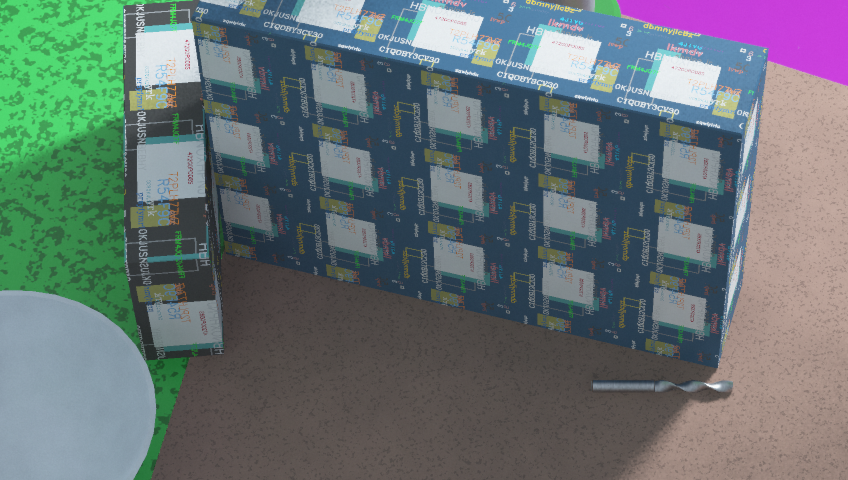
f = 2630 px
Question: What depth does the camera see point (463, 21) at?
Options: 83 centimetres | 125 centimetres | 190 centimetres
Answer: 125 centimetres

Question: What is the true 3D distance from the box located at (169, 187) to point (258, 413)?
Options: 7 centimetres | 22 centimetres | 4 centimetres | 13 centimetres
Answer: 13 centimetres

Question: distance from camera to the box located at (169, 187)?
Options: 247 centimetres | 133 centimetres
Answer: 133 centimetres

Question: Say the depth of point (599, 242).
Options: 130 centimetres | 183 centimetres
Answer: 130 centimetres

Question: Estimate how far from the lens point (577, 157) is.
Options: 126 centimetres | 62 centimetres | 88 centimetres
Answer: 126 centimetres

